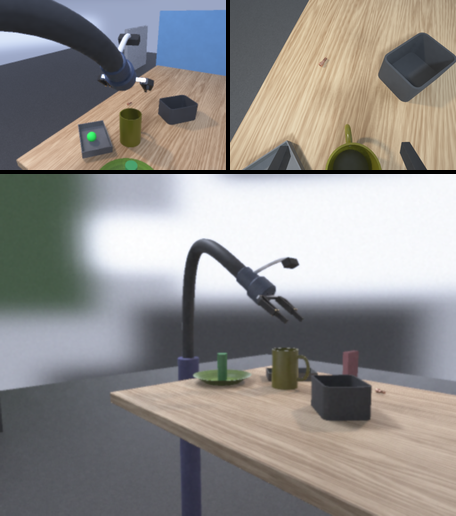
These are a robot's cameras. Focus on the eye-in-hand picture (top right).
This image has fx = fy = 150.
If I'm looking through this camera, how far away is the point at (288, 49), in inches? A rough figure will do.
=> 17 inches.
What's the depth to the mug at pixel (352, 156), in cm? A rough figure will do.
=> About 31 centimetres.
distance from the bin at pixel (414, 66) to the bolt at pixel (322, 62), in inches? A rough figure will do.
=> It comes to 10 inches.
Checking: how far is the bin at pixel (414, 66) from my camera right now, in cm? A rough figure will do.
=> The camera is 41 centimetres from the bin at pixel (414, 66).
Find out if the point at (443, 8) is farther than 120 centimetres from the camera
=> Nope.
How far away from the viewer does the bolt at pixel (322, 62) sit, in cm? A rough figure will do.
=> It's roughly 41 centimetres from the lens.
